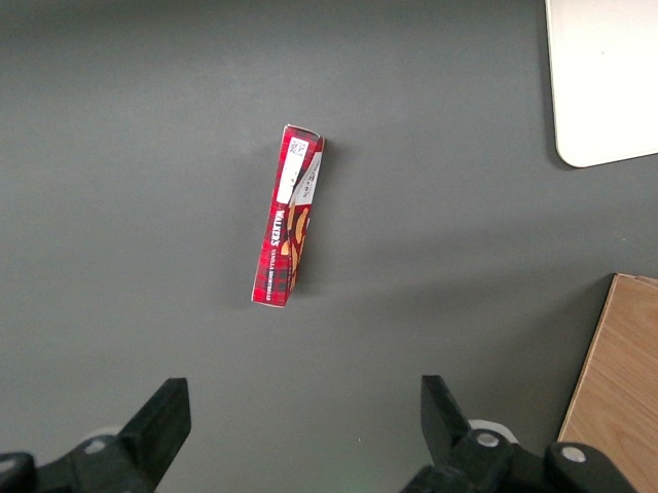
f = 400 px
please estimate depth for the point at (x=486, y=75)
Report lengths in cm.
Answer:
51.2 cm
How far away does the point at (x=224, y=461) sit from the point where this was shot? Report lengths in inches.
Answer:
26.0 in
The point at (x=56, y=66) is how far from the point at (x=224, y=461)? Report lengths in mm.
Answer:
641 mm
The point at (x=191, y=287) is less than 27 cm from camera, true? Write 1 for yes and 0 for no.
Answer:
0
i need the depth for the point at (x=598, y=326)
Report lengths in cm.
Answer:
57.8 cm
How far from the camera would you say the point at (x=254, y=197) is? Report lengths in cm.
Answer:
56.0 cm
